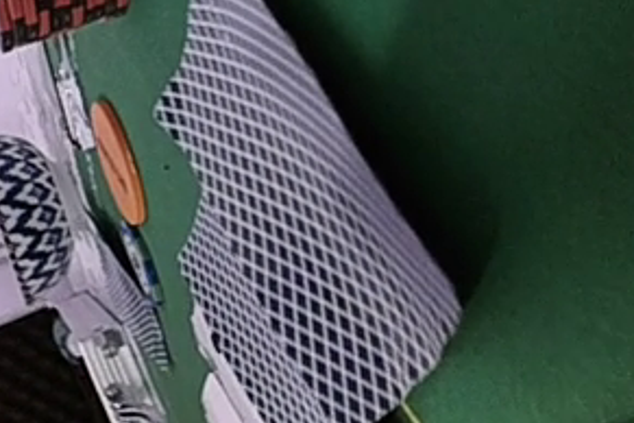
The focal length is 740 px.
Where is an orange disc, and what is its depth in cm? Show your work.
Location: (114, 147)
Edge pixels: (98, 104), (138, 226)
Apparent size = √((138 - 98)² + (226 - 104)²) = 128 px
Real size ≈ 4.7 cm
Depth = focal length × real size / apparent size = 740 × 4.7 / 128 = 27.2 cm
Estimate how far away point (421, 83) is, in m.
0.092
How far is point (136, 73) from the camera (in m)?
0.213
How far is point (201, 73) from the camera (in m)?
0.137
